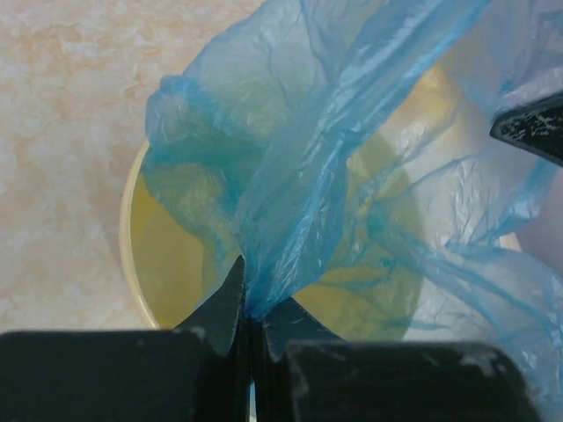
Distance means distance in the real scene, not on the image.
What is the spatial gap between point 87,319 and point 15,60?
0.323 metres

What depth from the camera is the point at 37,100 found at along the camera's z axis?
1.425 ft

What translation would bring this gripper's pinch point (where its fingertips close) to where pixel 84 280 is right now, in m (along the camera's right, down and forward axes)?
(-0.214, 0.060, 0.270)

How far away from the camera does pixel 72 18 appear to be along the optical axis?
47.2 centimetres

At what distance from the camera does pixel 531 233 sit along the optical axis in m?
0.803

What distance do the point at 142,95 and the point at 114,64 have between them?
2.12 inches

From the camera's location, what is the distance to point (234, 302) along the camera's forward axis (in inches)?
3.60

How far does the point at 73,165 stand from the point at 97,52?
0.522 feet

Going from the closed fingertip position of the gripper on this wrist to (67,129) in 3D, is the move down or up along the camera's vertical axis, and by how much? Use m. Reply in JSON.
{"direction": "up", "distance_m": 0.119}

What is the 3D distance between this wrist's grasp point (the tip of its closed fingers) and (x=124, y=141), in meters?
0.389

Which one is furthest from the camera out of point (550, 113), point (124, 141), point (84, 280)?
point (124, 141)

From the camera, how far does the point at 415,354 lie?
0.033 meters

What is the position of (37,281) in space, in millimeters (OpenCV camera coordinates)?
(-270, 78, 397)

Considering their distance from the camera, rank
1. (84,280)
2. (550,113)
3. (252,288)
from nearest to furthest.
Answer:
(252,288) → (550,113) → (84,280)

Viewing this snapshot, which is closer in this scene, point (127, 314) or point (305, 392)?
point (305, 392)

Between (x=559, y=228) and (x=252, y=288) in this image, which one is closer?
(x=252, y=288)

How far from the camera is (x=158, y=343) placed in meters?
0.032

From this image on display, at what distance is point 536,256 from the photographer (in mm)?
811

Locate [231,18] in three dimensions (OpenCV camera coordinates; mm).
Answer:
(-78, -298, 580)

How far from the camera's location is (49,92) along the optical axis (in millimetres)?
442

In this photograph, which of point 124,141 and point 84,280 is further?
point 124,141

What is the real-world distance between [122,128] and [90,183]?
83 millimetres

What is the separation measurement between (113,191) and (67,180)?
53 millimetres

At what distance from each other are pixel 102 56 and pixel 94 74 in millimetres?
29

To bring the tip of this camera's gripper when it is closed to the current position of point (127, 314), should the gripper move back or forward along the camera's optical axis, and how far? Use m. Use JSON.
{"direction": "forward", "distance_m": 0.283}

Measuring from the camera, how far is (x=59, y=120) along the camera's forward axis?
1.446ft

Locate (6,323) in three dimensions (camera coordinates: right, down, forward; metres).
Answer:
(-0.291, 0.119, 0.377)
